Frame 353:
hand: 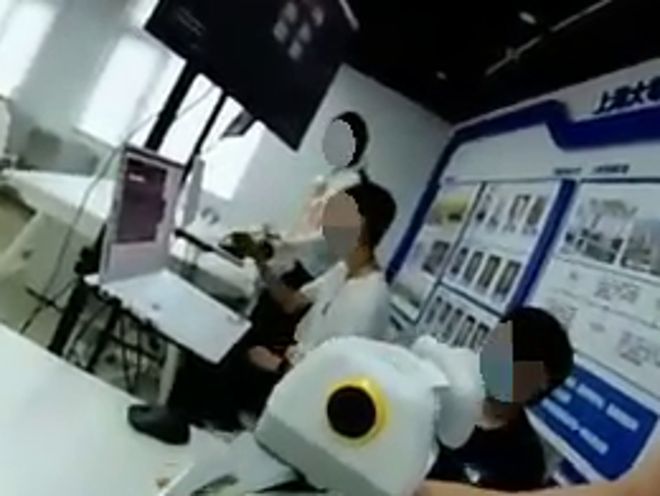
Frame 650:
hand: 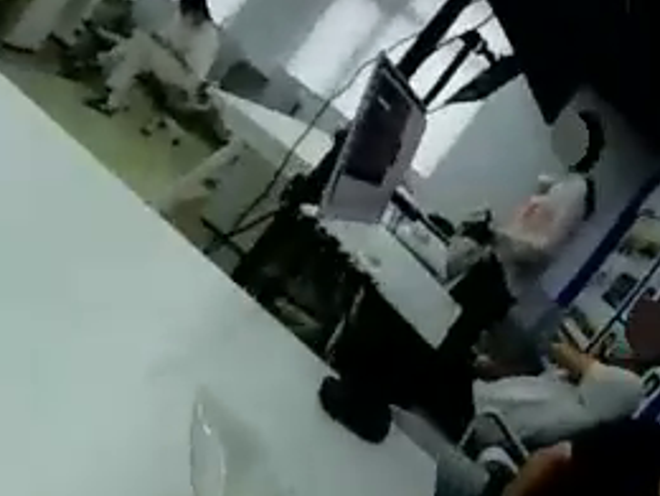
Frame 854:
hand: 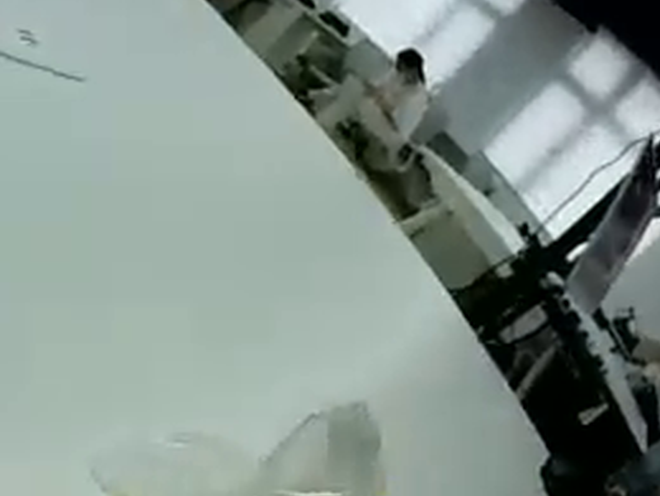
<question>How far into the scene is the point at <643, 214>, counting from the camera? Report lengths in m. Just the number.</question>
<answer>0.79</answer>
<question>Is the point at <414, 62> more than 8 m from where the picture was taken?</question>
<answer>no</answer>
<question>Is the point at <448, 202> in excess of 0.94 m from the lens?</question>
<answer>yes</answer>
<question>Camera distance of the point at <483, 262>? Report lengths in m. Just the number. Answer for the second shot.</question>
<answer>2.16</answer>
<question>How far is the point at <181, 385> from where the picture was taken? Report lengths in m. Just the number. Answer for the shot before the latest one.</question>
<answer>0.43</answer>
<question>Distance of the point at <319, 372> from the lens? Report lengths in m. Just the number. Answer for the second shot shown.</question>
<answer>0.63</answer>
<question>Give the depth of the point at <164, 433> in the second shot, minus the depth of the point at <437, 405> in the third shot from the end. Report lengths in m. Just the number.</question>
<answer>0.15</answer>
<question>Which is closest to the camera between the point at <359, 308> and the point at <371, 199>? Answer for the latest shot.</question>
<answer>point at <359, 308></answer>
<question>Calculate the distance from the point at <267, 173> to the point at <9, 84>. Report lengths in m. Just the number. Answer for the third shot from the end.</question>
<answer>2.52</answer>
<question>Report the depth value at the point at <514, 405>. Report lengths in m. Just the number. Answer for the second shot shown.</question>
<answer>1.62</answer>
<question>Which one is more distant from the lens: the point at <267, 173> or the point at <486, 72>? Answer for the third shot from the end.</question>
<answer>point at <267, 173></answer>
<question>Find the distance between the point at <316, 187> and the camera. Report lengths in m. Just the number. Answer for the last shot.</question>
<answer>0.53</answer>
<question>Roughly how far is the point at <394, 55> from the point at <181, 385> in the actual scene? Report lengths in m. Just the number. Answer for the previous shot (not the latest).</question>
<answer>4.35</answer>
